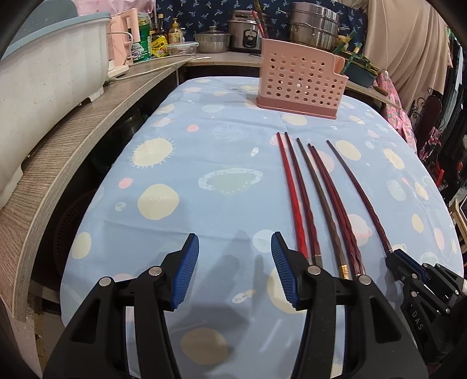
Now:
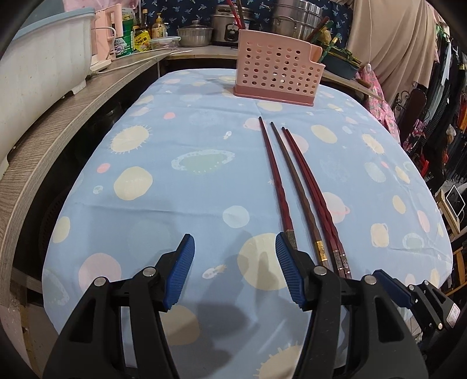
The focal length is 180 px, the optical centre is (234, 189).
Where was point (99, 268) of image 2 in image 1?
hidden
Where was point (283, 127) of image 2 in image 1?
[309, 144]
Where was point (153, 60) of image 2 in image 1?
[172, 67]
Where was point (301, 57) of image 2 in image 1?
[325, 69]
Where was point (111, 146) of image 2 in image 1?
[133, 159]
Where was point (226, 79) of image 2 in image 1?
[247, 88]
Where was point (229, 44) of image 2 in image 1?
[247, 50]
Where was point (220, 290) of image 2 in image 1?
[249, 314]
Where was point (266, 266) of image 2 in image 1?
hidden
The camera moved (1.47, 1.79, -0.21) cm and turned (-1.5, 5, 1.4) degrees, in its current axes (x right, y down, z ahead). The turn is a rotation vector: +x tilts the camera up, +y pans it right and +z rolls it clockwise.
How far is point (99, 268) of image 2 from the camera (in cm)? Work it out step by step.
In image 1: hidden, so can't triangulate
Depth ≈ 11.4 cm
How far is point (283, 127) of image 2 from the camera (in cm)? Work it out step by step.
In image 1: (309, 144)
Lens distortion: too large to triangulate
Depth ≈ 26.4 cm
